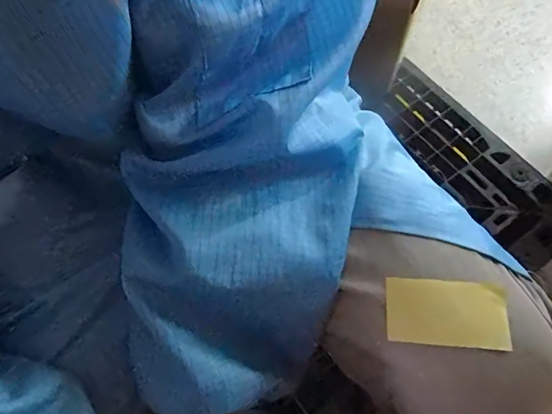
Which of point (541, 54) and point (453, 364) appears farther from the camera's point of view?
point (541, 54)

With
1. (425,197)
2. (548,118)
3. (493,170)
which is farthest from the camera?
(548,118)

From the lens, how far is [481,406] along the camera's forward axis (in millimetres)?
246

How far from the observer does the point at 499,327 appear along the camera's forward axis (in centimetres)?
24.0

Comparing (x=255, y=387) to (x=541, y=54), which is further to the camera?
(x=541, y=54)

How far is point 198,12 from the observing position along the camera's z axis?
215 millimetres

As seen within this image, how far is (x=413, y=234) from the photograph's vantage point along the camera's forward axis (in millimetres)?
274

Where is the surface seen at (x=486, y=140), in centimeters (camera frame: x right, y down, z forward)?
(37.7, -11.9, 74.0)

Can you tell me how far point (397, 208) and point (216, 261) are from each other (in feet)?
0.415

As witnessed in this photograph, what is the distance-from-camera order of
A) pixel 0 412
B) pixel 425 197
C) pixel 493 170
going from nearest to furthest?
pixel 0 412
pixel 425 197
pixel 493 170

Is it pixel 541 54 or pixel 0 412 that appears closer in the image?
pixel 0 412

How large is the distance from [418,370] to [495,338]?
50 mm

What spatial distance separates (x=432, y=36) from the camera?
1071 millimetres

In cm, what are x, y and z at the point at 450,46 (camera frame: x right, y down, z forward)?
(44.5, -40.9, 104.9)

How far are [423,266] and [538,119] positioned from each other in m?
0.883

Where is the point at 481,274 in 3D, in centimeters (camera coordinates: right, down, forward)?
(12.9, 4.3, 26.0)

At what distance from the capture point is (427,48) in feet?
3.492

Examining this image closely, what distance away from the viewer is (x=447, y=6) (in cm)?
109.5

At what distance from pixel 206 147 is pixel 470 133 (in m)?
0.648

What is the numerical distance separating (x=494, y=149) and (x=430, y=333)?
588 millimetres

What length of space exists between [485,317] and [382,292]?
6.0 cm

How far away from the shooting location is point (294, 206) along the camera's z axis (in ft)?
0.914

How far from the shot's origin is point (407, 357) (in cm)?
25.8
